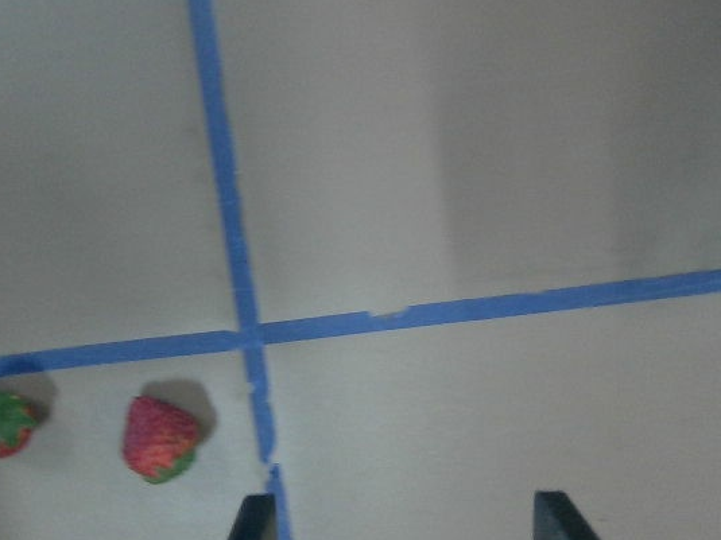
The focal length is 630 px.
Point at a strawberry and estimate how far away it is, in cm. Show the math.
Position in the image: (161, 436)
Endpoints: (150, 482), (168, 404)
Span in the image = √((168 - 150)² + (482 - 404)²) = 80 px
Real span ≈ 3.7 cm
Depth = focal length × real span / span in the image = 630 × 3.7 / 80 = 29.1 cm
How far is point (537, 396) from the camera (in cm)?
28.0
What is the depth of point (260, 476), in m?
0.299
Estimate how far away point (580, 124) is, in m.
0.251
